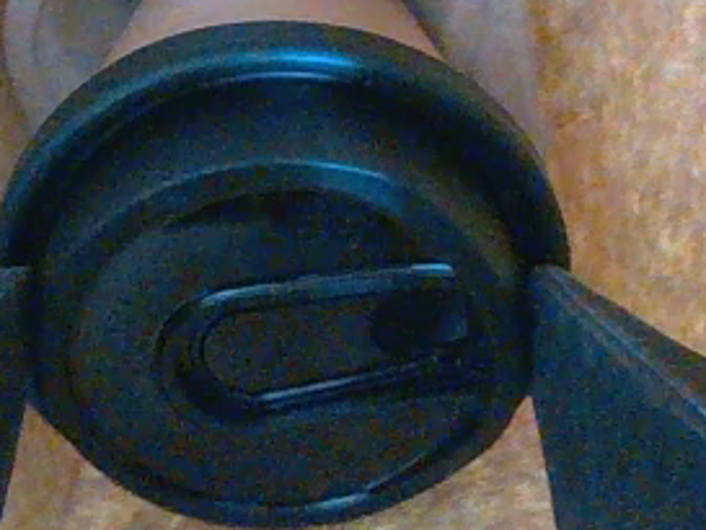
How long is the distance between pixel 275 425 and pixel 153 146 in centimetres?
4.4

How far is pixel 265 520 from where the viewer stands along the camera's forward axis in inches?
6.30

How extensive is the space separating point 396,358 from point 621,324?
0.037 metres

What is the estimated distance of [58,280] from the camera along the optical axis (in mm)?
136

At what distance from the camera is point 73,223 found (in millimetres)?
137

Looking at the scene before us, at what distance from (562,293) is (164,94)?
0.060 meters

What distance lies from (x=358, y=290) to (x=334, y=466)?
32mm

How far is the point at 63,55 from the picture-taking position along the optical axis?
224mm

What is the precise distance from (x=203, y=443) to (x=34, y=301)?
0.032 metres

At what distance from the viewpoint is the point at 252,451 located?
152 mm

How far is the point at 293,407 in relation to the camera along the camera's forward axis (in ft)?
0.491

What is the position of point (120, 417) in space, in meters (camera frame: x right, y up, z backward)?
(-0.034, -0.022, -0.148)

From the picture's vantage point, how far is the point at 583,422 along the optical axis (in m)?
0.126

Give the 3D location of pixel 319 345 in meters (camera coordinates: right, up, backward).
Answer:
(-0.005, -0.011, -0.147)

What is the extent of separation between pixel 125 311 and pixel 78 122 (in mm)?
27

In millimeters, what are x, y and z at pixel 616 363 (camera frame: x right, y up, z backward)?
(28, -10, -113)

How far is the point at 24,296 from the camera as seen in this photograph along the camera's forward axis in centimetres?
14.2

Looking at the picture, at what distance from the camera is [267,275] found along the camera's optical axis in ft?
0.455
